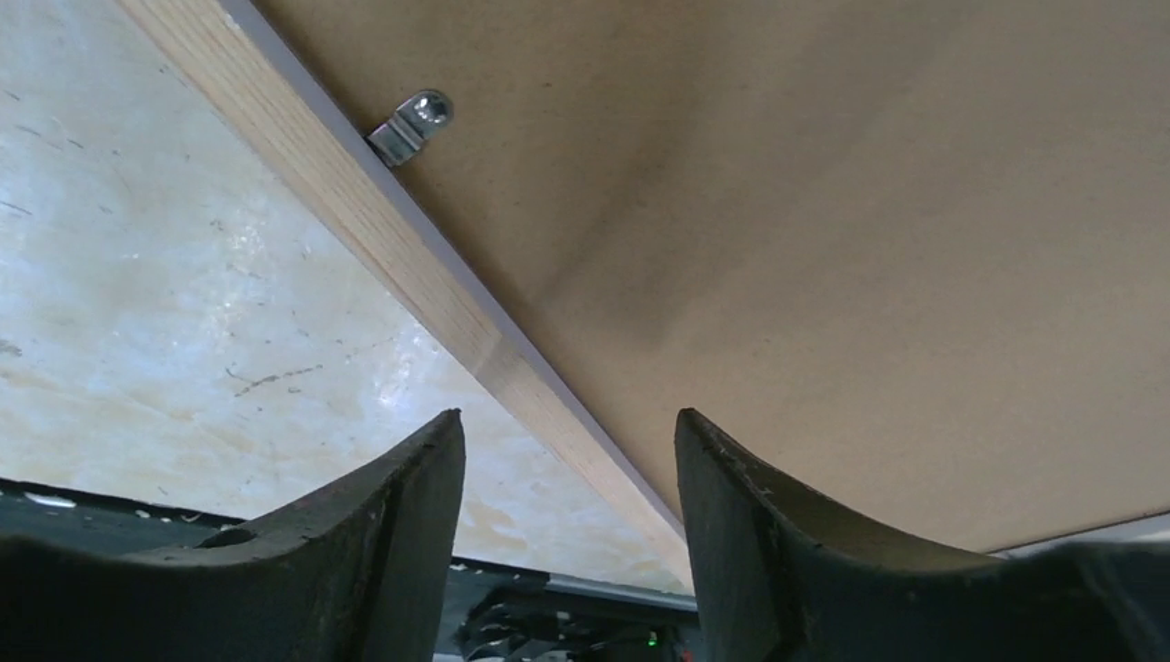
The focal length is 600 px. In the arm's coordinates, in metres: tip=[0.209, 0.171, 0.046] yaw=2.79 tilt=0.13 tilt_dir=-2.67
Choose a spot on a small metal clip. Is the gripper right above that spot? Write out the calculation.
Small metal clip: pixel (420, 116)
Where the gripper would land: (561, 335)
Gap right in the image ≈ -0.028 m
Gap up in the image ≈ 0.067 m
Image right, in the arm's axes = (cos(yaw), sin(yaw)) = (cos(2.79), sin(2.79)) = (-0.939, 0.344)
Image up, in the arm's axes = (-sin(yaw), cos(yaw)) = (-0.344, -0.939)
Move = gap right × image right + gap up × image up = -0.028 × (-0.939, 0.344) + 0.067 × (-0.344, -0.939) = (0.003, -0.073) m
Goal = tip + move = (0.209, 0.171) + (0.003, -0.073) = (0.212, 0.098) m
Length of the move = √(0.003² + (-0.073)²) = 0.073 m
Lined up (within 0.02 m)? 0.073 ≥ 0.02, so no
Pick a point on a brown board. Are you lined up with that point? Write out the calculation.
Brown board: pixel (802, 210)
Where the gripper would land: (561, 335)
Gap right in the image ≈ 0.059 m
Gap up in the image ≈ 0.040 m
Image right, in the arm's axes = (cos(yaw), sin(yaw)) = (cos(2.79), sin(2.79)) = (-0.939, 0.344)
Image up, in the arm's axes = (-sin(yaw), cos(yaw)) = (-0.344, -0.939)
Move = gap right × image right + gap up × image up = 0.059 × (-0.939, 0.344) + 0.040 × (-0.344, -0.939) = (-0.069, -0.017) m
Goal = tip + move = (0.209, 0.171) + (-0.069, -0.017) = (0.140, 0.154) m
Length of the move = √((-0.069)² + (-0.017)²) = 0.071 m
Lined up (within 0.02 m)? 0.071 ≥ 0.02, so no
